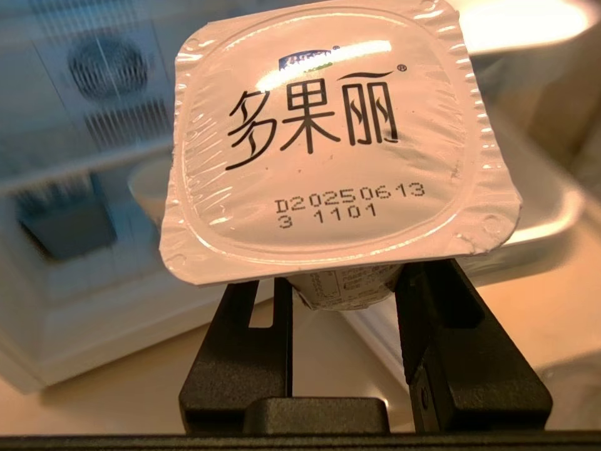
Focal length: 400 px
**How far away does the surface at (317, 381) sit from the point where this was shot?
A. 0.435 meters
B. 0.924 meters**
A. 0.435 meters

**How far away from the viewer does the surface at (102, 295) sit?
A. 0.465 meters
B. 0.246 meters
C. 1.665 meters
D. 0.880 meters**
A. 0.465 meters

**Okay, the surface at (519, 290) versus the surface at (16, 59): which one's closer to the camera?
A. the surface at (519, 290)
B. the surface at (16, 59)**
B. the surface at (16, 59)

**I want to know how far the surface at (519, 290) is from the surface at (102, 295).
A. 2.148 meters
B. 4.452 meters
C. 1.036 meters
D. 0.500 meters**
D. 0.500 meters

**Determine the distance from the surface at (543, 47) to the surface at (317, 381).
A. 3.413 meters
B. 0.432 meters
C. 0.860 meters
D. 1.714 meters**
B. 0.432 meters

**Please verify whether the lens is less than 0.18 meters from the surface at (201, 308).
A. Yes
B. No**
B. No

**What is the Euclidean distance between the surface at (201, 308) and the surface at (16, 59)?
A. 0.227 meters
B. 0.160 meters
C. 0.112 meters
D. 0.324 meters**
D. 0.324 meters

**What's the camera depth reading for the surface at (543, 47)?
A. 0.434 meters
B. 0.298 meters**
A. 0.434 meters

